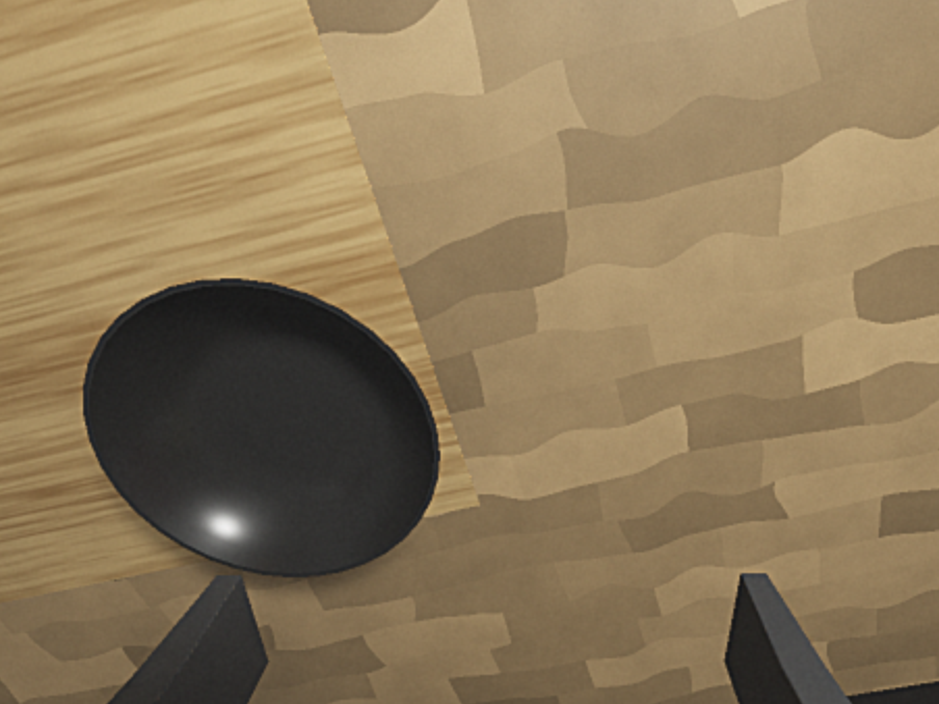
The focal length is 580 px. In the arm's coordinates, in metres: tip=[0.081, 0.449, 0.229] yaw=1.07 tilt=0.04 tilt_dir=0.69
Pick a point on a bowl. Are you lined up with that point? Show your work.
Bowl: at (260, 428)
Going straight down, the gripper lands at: (508, 296)
Gap right in the image ≈ -0.138 m
Gap up in the image ≈ -0.070 m
Image right, in the arm's axes = (cos(yaw), sin(yaw)) = (cos(1.07), sin(1.07)) = (0.480, 0.877)
Image up, in the arm's axes = (-sin(yaw), cos(yaw)) = (-0.877, 0.480)
Move = gap right × image right + gap up × image up = -0.138 × (0.480, 0.877) + (-0.070) × (-0.877, 0.480) = (-0.005, -0.155) m
Goal = tip + move = (0.081, 0.449) + (-0.005, -0.155) = (0.076, 0.294) m
Length of the move = √((-0.005)² + (-0.155)²) = 0.155 m
Lined up (within 0.02 m)? 0.155 ≥ 0.02, so no
